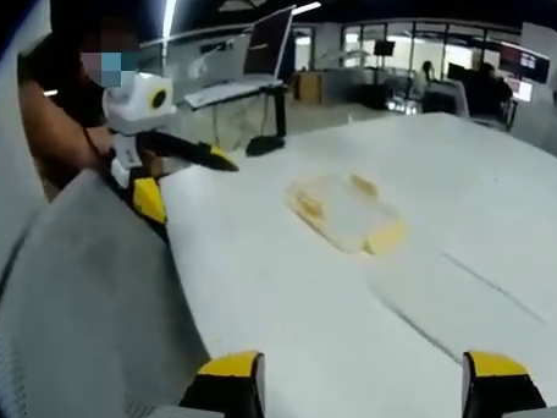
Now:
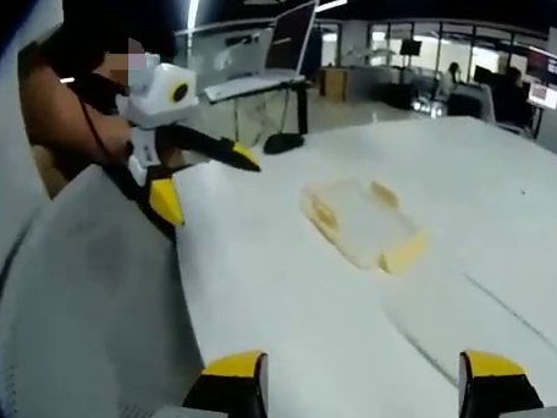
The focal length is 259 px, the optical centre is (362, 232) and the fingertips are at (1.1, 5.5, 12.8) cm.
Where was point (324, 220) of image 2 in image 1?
[309, 212]
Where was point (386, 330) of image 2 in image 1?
[371, 305]
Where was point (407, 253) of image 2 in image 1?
[389, 237]
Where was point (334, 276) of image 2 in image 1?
[321, 261]
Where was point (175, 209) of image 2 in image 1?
[159, 208]
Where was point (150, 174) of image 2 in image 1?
[133, 174]
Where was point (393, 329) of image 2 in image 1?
[380, 303]
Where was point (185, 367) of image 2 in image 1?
[187, 357]
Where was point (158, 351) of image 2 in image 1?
[159, 344]
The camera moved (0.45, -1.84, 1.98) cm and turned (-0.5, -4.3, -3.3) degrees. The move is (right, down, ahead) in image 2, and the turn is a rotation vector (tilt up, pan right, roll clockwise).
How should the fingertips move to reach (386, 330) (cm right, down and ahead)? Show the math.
Match in image 1: (371, 305)
Lens distortion: too large to triangulate
Depth ≈ 22.5 cm
Right of the camera ≈ 2.3 cm
Down from the camera ≈ 9.0 cm
Offset = (right, down, depth) − fingertips = (2.3, 9.0, 22.5) − (1.1, 5.5, 12.8) = (1.2, 3.5, 9.7) cm
Would closing now pinch that exact spot? no
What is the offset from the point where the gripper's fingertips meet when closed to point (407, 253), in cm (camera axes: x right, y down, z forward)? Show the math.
Match in image 1: (389, 237)
Lens distortion: small
Corrected for the turn = (389, 237) rotated by (0.5, 4.3, 3.3) degrees = (409, 237)
Parallax in y = 237 − 253 = -16 px
Pixels from centre = 237 − 232 = 5 px
Depth = (focal length × move down − pixels from centre × move ahead) ÷ parallax = (259 × (-1.84) − 5 × 1.98) ÷ (-16) = (-476.56 − 9.9) ÷ (-16) = -486.46 ÷ (-16) = 30.4 cm
Right of the camera = (x − centre x) × depth ÷ focal length = (407 − 362) × 30.4 ÷ 259 = 5.3 cm
Down from the camera = (y − centre y) × depth ÷ focal length = (253 − 232) × 30.4 ÷ 259 = 2.5 cm
Offset = (right, down, depth) − fingertips = (5.3, 2.5, 30.4) − (1.1, 5.5, 12.8) = (4.2, -3.0, 17.6) cm
Would closing now pinch that exact spot? no
